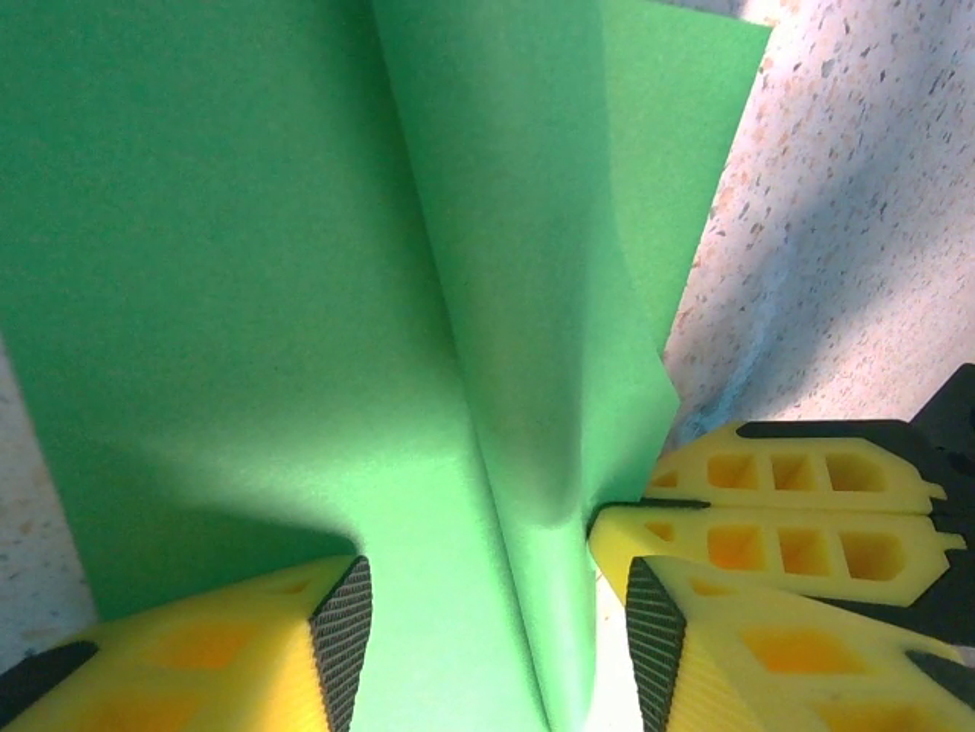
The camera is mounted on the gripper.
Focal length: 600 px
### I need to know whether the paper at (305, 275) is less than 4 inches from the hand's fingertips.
yep

